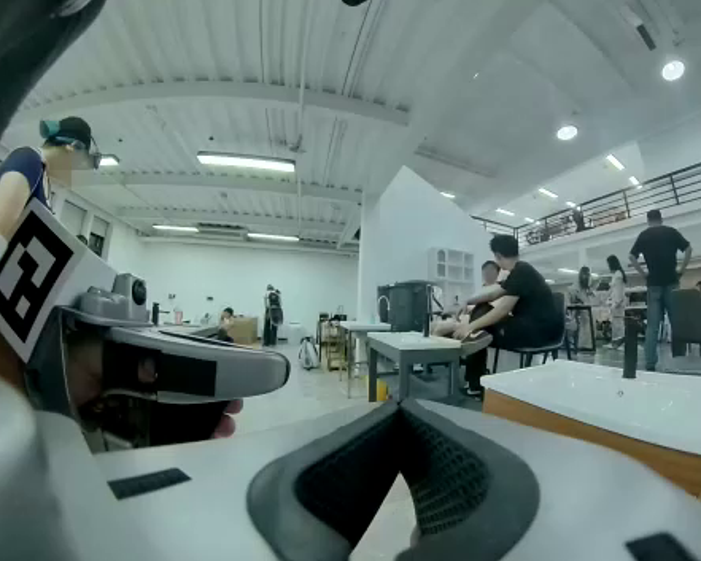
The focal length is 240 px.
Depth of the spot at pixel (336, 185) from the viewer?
12.2 ft.
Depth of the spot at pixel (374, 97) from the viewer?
6.3 ft.
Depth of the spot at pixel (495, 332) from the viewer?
4.6 ft.
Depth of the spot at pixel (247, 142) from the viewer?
8.8 ft.
